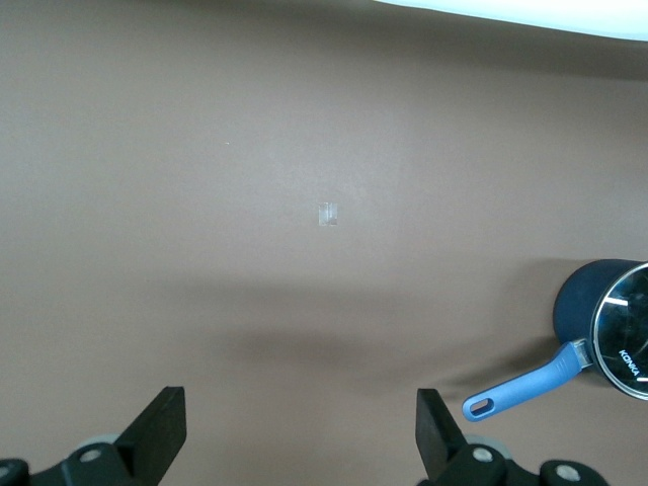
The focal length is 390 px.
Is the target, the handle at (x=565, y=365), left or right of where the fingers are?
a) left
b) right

b)

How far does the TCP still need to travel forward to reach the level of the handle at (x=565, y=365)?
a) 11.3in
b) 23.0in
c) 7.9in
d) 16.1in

a)

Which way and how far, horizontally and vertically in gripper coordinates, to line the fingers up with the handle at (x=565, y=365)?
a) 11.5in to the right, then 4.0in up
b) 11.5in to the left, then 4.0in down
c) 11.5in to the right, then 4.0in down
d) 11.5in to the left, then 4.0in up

c)

